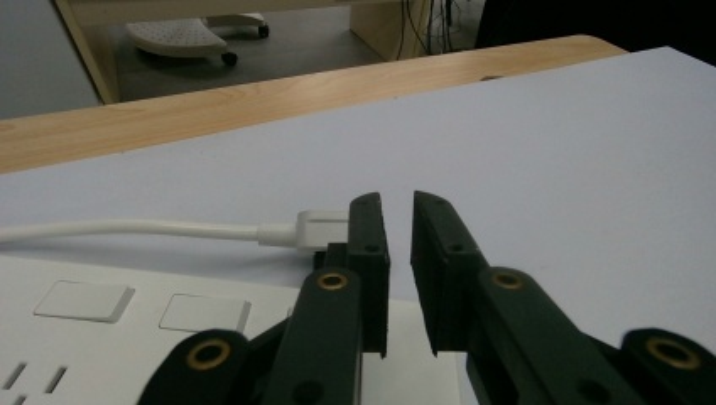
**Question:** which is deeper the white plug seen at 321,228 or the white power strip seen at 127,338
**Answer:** the white plug

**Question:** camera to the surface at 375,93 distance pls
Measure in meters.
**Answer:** around 0.346 m

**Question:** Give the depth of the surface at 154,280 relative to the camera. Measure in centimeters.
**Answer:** around 14.2 cm

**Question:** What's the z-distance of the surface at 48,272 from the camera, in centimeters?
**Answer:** around 14.0 cm

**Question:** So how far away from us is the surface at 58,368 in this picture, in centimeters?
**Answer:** around 11.7 cm

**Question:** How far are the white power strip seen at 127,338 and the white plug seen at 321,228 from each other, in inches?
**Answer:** around 3.1 in

